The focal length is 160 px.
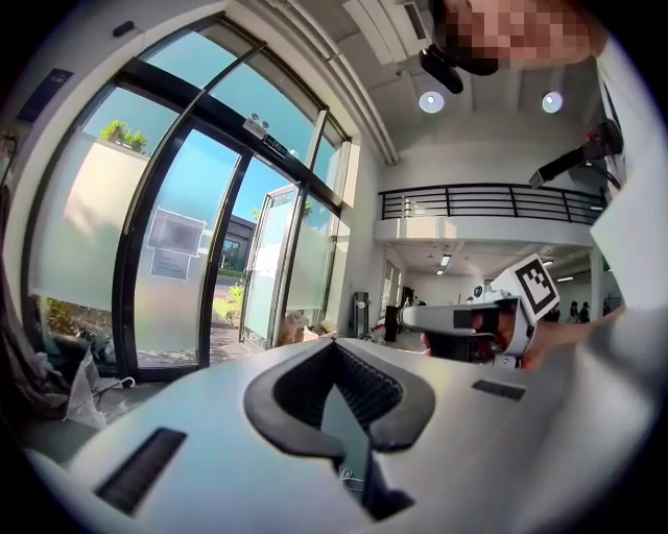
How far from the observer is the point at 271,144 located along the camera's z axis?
1497 mm

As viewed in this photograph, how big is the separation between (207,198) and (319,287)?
2007 millimetres

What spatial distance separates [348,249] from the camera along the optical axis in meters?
2.638

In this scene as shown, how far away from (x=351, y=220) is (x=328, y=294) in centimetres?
134.9

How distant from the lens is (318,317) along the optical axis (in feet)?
8.546

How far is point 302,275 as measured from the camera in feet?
7.453

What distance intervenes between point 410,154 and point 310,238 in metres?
3.620

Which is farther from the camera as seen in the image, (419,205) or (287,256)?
(419,205)

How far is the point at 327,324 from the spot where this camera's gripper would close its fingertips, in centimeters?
228.9

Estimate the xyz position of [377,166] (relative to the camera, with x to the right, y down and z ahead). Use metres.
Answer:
(1.152, -2.534, 3.568)

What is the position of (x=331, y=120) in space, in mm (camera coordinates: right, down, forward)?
(-17, -2913, 2504)

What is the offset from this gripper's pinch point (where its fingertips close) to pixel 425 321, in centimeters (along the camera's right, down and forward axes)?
(9.3, 0.8, 4.1)

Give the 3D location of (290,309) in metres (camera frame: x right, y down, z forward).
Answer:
(-0.583, 0.622, 2.127)

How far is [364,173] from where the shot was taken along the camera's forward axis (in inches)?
118.99

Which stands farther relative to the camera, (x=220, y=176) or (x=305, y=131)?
(x=305, y=131)

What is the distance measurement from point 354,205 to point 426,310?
2.822 metres

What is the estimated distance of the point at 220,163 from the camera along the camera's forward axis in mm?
1161

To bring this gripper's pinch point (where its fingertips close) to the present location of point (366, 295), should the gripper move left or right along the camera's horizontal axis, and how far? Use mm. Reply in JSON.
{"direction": "right", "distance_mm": 703}

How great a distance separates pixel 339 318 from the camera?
258.0 cm

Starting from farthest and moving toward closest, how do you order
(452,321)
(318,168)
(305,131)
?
(318,168)
(305,131)
(452,321)

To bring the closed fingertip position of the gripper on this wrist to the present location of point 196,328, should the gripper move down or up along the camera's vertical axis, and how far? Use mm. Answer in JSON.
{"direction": "down", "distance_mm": 520}

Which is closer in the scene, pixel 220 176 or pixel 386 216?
pixel 220 176

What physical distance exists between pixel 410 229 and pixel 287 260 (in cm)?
263.5

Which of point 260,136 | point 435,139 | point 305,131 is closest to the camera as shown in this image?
point 260,136

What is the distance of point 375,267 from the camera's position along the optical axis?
12.690ft

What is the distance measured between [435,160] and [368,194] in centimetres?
206.6

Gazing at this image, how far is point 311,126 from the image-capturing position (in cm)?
217.1
